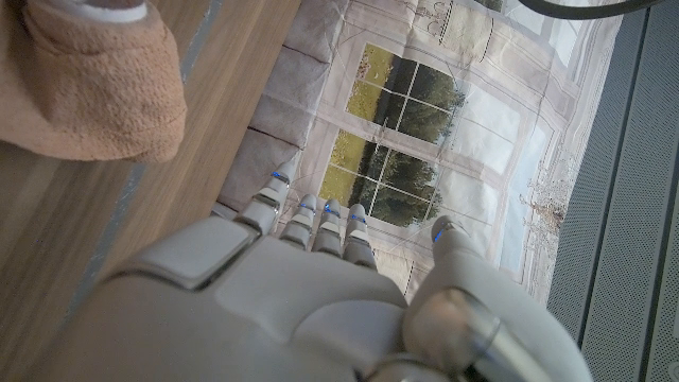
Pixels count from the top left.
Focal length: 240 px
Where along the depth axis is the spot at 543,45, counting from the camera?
60.0cm
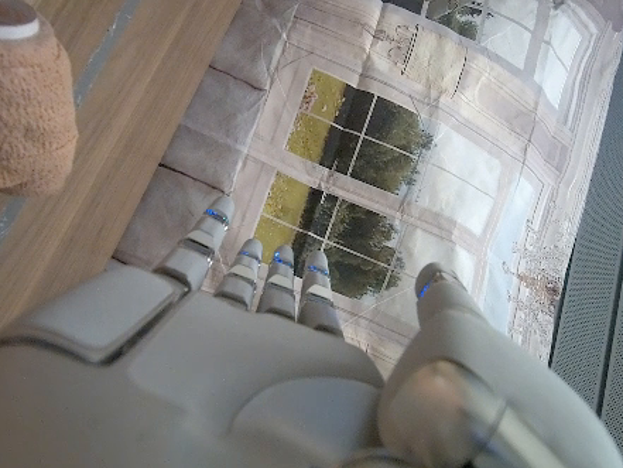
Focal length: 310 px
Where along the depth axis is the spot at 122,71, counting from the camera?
29.4cm
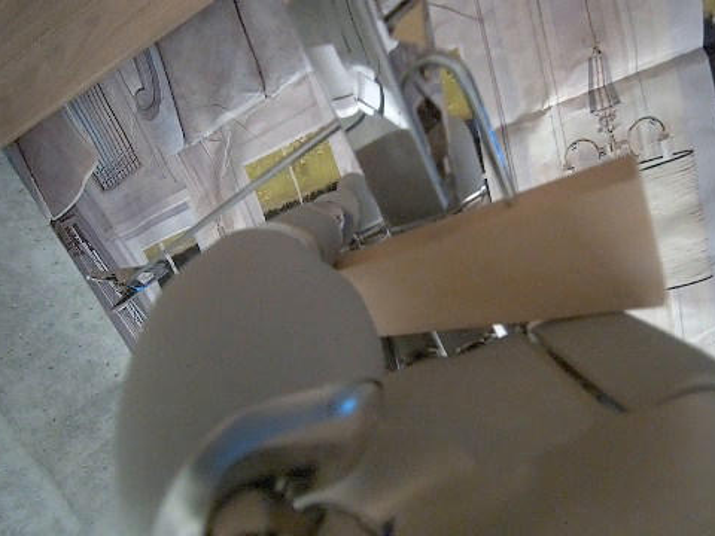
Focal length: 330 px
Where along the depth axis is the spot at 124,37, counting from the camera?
48.1cm
